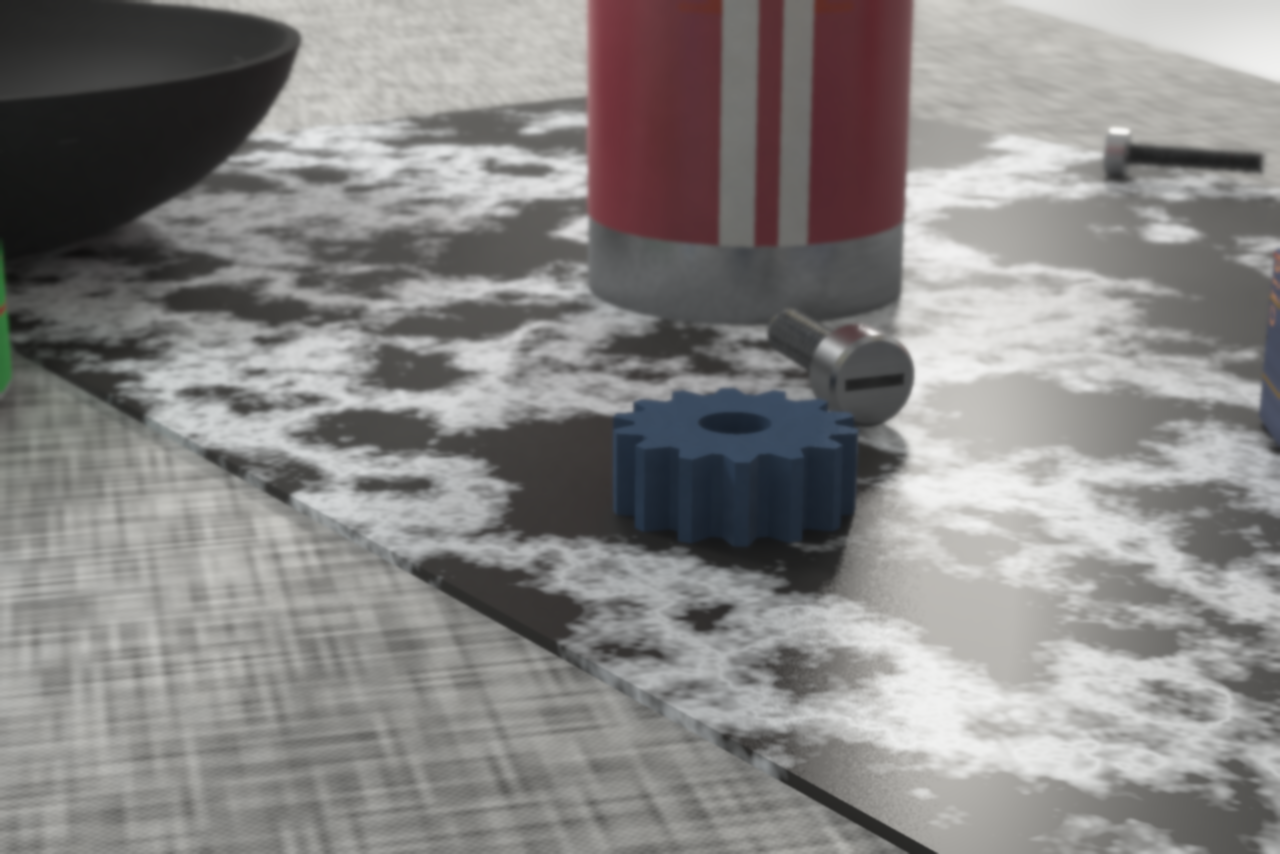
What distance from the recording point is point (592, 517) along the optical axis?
0.309 metres

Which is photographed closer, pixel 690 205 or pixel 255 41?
pixel 690 205

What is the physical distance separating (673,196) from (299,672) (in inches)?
6.48

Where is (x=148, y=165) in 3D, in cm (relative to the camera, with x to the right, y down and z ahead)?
(-9.7, -5.1, 43.2)

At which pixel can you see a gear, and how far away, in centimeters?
[734,465], 29.5 centimeters

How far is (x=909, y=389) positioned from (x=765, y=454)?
5.8cm

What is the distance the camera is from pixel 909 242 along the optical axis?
0.473 metres

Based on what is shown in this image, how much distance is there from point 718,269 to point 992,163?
0.175 meters

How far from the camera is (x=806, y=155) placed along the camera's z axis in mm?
399

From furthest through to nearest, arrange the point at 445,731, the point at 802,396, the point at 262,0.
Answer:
the point at 262,0 → the point at 802,396 → the point at 445,731

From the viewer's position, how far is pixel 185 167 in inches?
17.53

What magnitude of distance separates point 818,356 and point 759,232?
0.059m

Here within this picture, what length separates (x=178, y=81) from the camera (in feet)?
1.386

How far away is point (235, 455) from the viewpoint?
335mm

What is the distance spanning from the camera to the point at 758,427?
316mm

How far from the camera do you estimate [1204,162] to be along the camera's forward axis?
1.747 ft

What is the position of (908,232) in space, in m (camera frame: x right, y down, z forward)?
(0.059, -0.043, 0.482)

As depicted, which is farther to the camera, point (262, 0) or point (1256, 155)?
point (262, 0)
